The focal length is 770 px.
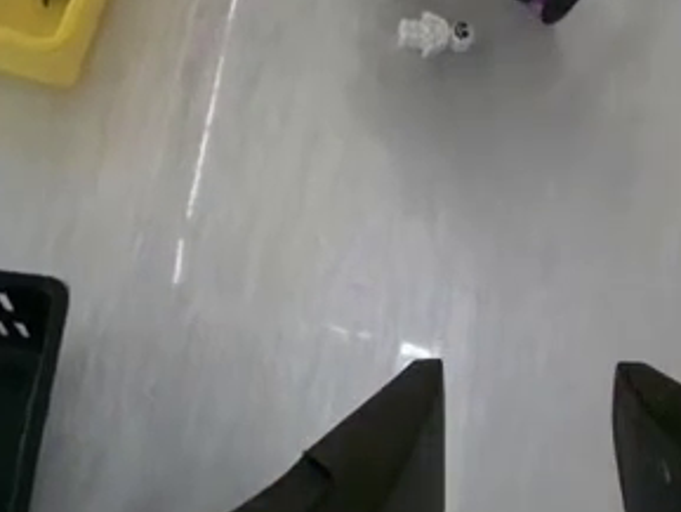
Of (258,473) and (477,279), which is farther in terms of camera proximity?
(477,279)

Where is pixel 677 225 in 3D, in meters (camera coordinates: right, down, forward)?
(0.159, -0.015, 0.342)

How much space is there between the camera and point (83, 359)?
0.299 m

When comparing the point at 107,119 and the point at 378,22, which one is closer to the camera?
the point at 107,119

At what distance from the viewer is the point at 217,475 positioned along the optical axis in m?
0.292

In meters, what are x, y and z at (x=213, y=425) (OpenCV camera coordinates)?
(-0.046, 0.064, 0.297)

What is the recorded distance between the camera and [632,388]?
0.091 metres

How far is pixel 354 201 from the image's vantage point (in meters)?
0.328

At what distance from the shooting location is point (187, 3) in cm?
34.4

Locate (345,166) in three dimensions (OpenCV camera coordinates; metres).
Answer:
(0.003, -0.038, 0.332)

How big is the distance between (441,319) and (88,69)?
17.7cm

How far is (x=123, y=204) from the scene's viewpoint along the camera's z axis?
0.317 metres

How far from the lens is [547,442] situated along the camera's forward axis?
1.009 feet

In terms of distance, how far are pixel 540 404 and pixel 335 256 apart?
10.6 centimetres

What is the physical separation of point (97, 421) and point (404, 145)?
165 millimetres

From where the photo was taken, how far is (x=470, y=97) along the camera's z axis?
34.8 cm

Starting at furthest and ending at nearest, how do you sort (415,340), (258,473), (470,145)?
(470,145), (415,340), (258,473)

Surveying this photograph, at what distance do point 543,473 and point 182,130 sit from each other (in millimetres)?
204

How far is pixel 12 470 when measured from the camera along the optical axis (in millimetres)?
282

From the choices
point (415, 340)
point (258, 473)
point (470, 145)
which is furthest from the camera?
point (470, 145)

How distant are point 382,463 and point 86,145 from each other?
0.277m

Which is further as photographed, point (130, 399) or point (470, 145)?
point (470, 145)

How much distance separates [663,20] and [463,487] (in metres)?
0.255
